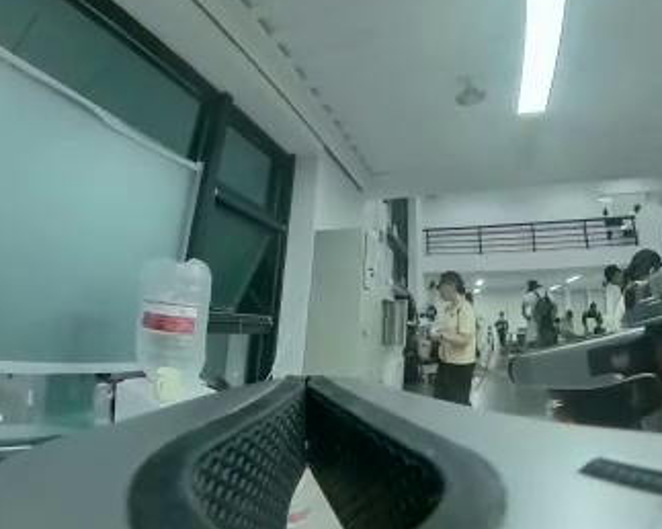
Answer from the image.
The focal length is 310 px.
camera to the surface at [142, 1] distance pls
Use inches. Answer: Approx. 42.0 inches
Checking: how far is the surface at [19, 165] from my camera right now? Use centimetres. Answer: Approx. 83.7 centimetres
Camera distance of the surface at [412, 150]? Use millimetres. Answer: Approx. 3022 millimetres
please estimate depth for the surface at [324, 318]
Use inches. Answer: Approx. 90.1 inches
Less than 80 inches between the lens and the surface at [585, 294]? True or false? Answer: False
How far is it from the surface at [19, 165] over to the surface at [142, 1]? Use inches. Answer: Approx. 40.2 inches
